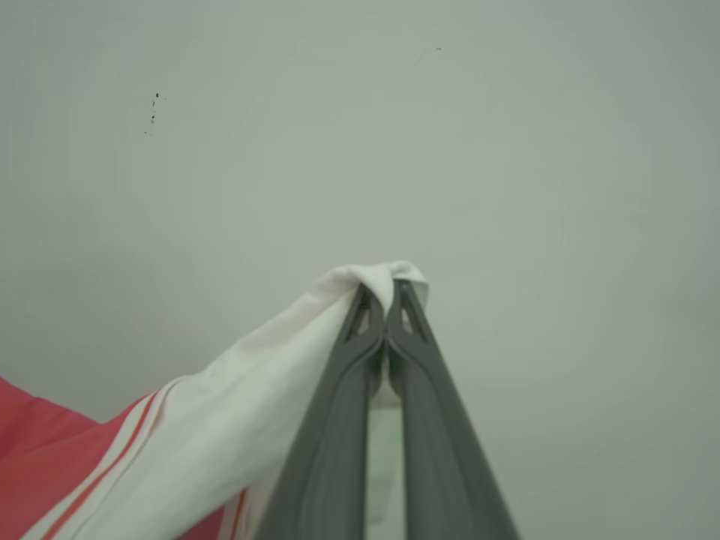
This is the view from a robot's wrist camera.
1. What's the camera's distance to the spot at [492, 94]?
0.365 m
2. Looking at this photo, what's the depth of the spot at [472, 142]?
0.375 m
3. Guess how far the spot at [463, 64] is from the lens.
0.366 m
